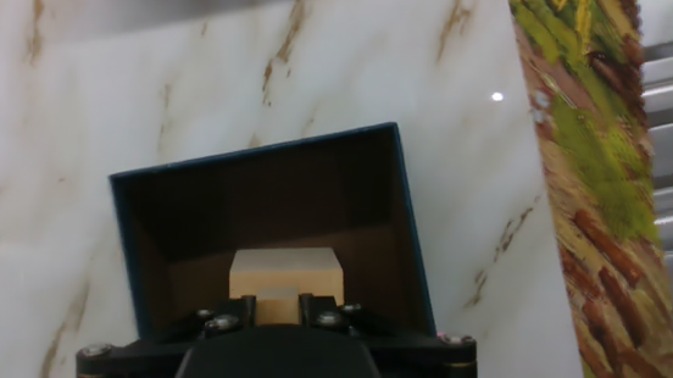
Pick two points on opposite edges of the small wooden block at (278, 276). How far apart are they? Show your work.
Physical size ~ 5.5 cm
Opposite edges: (229, 276), (343, 276)
Size in the image = 343 - 229 = 114 px
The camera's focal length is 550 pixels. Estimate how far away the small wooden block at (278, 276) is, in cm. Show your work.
Distance from the camera = focal length * physical size / size in the image = 550 * 5.5 / 114 = 26.5 cm
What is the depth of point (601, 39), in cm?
33.7
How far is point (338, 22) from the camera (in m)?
0.337
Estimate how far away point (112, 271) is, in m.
0.344
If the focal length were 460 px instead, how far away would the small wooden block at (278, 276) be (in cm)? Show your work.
Distance from the camera = focal length * physical size / size in the image = 460 * 5.5 / 114 = 22.2 cm
